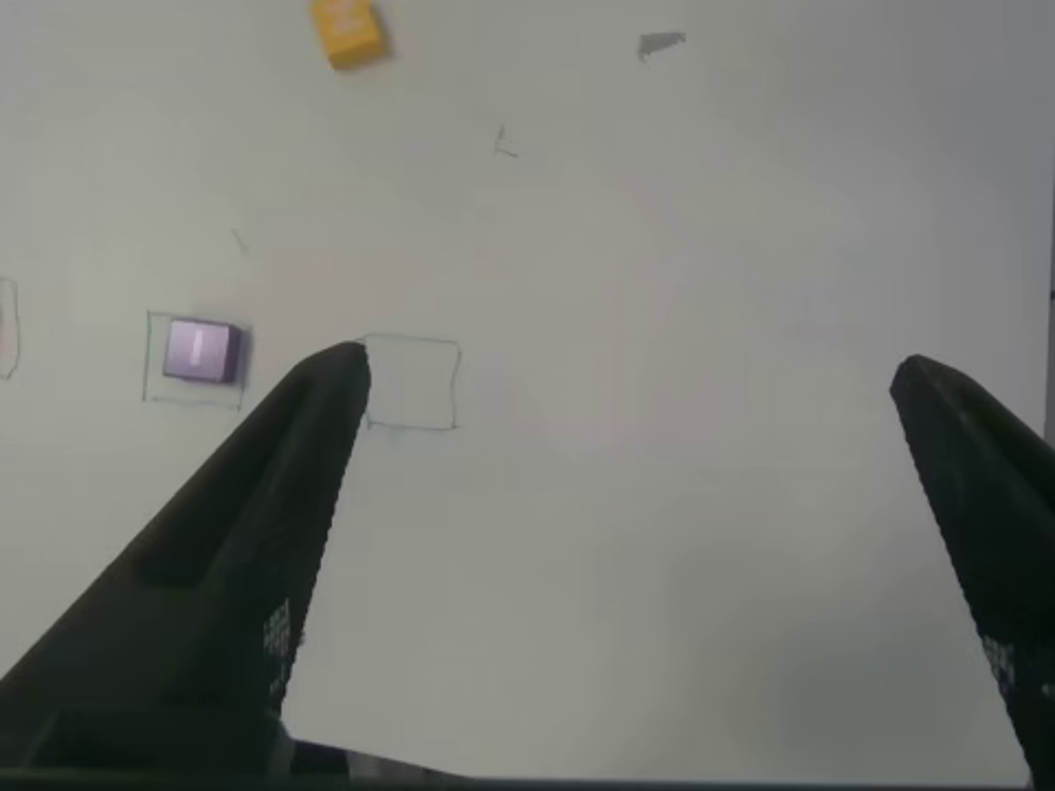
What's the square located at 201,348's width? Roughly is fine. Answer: about 3 cm
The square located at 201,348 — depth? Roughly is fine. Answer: about 35 cm
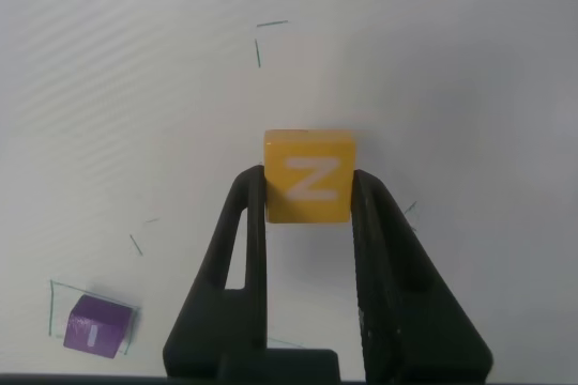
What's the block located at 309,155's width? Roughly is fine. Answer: about 3 cm
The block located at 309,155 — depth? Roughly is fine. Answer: about 12 cm
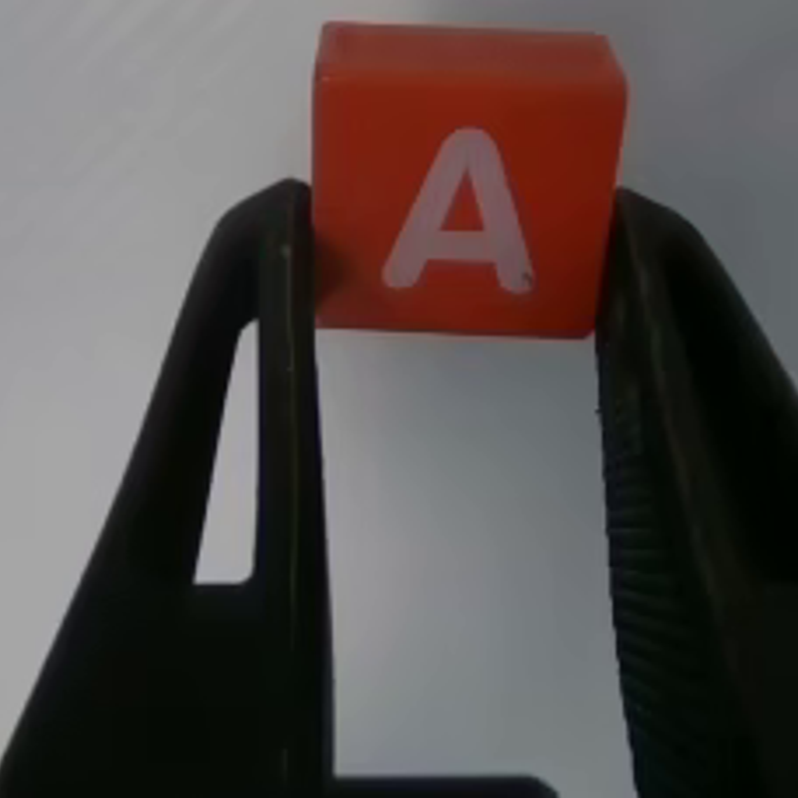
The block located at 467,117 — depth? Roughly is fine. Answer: about 11 cm
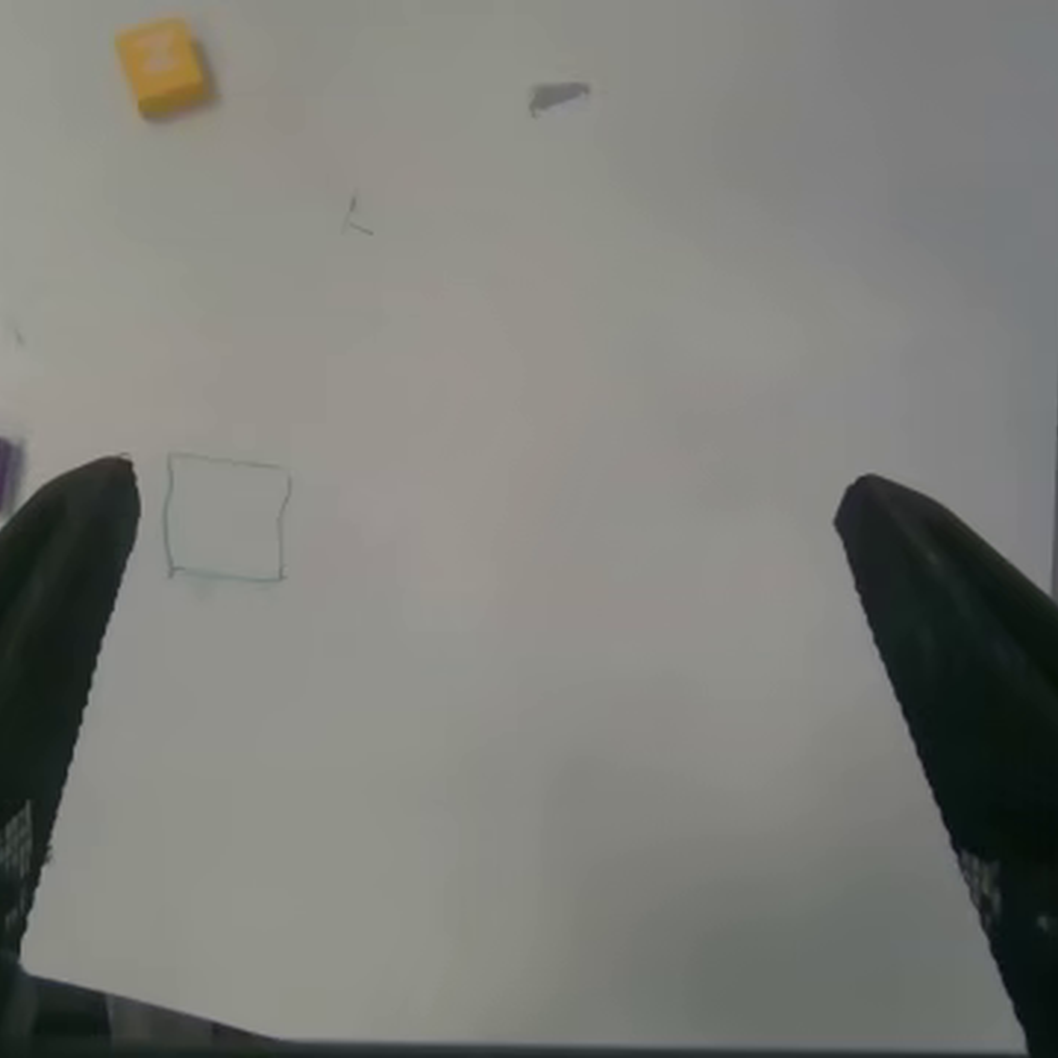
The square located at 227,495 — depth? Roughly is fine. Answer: about 39 cm
